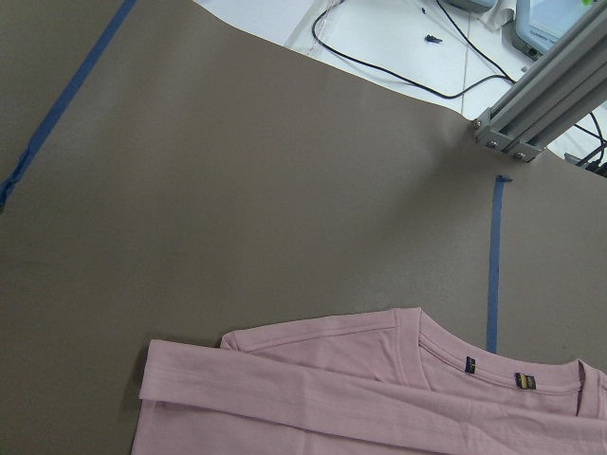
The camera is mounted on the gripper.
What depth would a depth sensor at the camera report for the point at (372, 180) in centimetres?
40.8 cm

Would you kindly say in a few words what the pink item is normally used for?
Wearing on the upper body

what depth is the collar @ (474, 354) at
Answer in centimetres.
36.2 cm

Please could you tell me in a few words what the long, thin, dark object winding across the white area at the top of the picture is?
A black cable

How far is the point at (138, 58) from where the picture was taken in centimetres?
39.3 cm

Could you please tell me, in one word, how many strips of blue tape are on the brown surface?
Two

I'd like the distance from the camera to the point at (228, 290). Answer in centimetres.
33.0 cm

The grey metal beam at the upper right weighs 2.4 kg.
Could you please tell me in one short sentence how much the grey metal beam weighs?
The grey metal beam weighs 2.4 kg.

